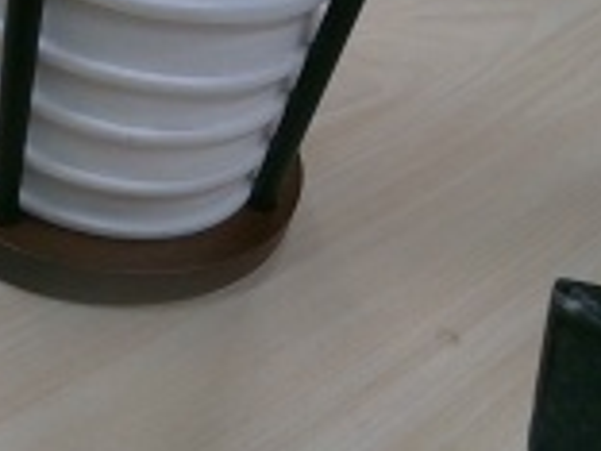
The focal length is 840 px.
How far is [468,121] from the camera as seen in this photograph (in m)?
0.30

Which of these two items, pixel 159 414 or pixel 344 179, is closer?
pixel 159 414

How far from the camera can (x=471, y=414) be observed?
0.647 feet

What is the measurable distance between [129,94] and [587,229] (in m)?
0.17

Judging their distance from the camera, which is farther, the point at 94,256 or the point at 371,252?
the point at 371,252

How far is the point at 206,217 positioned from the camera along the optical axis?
0.631ft

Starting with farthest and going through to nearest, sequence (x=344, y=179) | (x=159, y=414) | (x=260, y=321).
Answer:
(x=344, y=179)
(x=260, y=321)
(x=159, y=414)

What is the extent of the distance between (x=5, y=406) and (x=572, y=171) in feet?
0.69

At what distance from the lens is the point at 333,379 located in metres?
0.19

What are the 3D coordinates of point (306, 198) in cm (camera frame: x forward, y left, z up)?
(23.9, 0.0, 0.7)

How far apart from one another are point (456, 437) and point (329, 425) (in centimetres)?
3.0

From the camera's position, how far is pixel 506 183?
278 mm

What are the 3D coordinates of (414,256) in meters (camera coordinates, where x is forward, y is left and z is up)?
(0.235, -0.029, -0.009)

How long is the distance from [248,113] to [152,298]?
0.151 feet

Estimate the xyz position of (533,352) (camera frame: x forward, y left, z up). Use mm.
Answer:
(221, -57, -32)

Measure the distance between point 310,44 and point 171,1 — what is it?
0.04 meters

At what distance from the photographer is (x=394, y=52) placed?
0.32 m

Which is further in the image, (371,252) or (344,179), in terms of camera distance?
(344,179)

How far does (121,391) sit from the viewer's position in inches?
6.60

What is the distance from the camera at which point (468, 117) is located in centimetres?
30.2

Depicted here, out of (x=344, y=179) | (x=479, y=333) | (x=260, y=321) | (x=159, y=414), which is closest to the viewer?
(x=159, y=414)

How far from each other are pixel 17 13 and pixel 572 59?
274 mm

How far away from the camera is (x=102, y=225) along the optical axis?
17.8 centimetres
